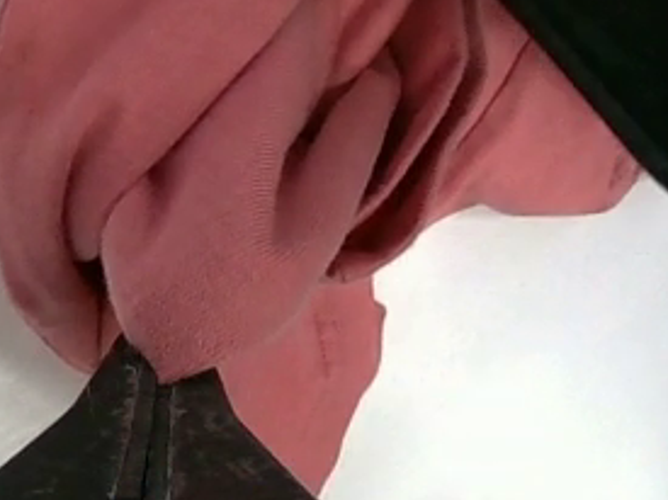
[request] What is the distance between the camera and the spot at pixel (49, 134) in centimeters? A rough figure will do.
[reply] The spot at pixel (49, 134) has a depth from the camera of 14 cm.
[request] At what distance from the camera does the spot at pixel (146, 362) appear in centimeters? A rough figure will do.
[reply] Relative to the camera, the spot at pixel (146, 362) sits at a depth of 12 cm.
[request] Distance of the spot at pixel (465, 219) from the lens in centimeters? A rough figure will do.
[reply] The spot at pixel (465, 219) sits 33 cm from the camera.
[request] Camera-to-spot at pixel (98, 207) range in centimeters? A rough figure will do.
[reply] In this image, the depth of the spot at pixel (98, 207) is roughly 14 cm.
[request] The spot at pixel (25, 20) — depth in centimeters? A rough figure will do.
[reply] The scene depth at the spot at pixel (25, 20) is 14 cm.
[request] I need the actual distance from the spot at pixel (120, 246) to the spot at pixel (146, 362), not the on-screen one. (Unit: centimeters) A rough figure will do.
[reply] The direct distance between the spot at pixel (120, 246) and the spot at pixel (146, 362) works out to 2 cm.
